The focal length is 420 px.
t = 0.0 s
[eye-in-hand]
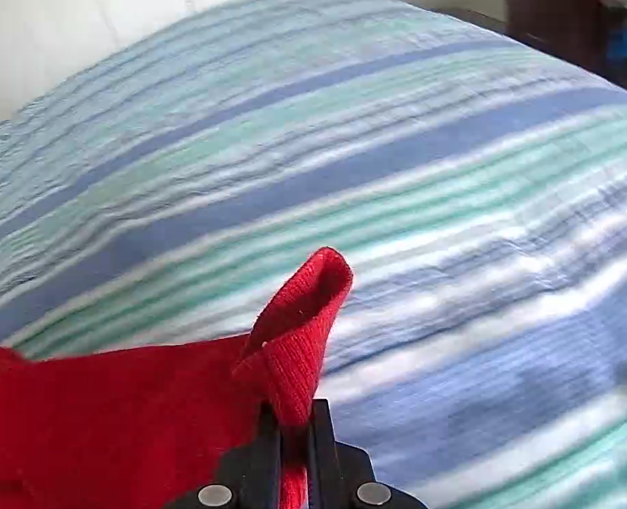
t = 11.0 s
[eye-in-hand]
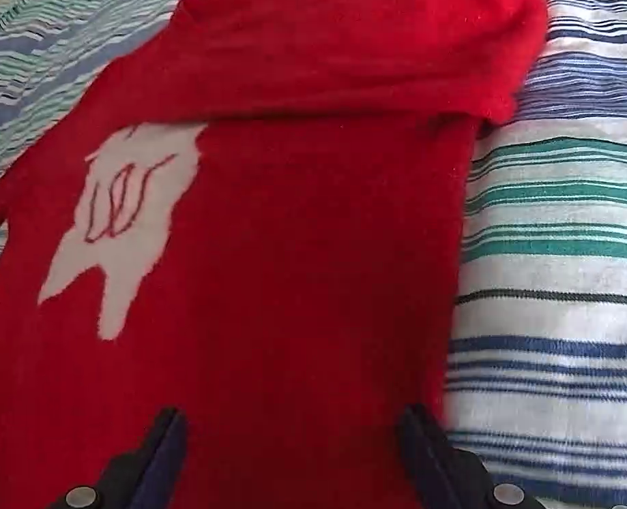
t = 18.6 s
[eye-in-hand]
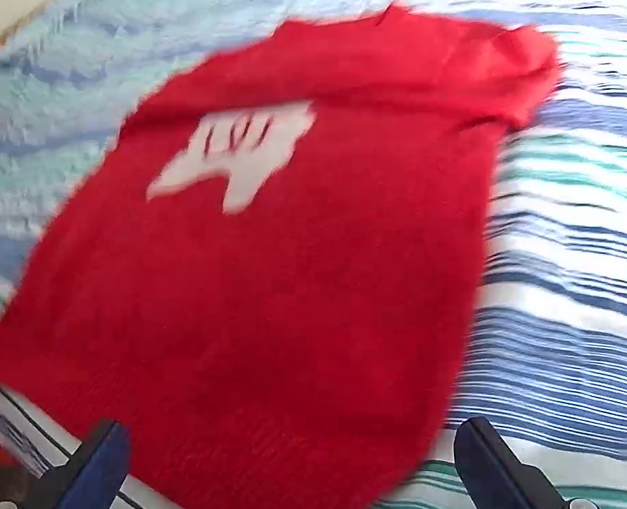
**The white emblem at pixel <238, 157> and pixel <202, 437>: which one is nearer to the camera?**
pixel <202, 437>

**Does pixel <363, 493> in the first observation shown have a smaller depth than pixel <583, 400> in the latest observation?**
yes

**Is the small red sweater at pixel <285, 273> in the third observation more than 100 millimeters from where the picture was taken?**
yes

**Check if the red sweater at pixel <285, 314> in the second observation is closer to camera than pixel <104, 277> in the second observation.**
yes

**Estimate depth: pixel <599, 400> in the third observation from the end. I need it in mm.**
170 millimeters

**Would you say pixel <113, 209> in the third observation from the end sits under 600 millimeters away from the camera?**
yes

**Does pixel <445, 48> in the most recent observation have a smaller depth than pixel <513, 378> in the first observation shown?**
no

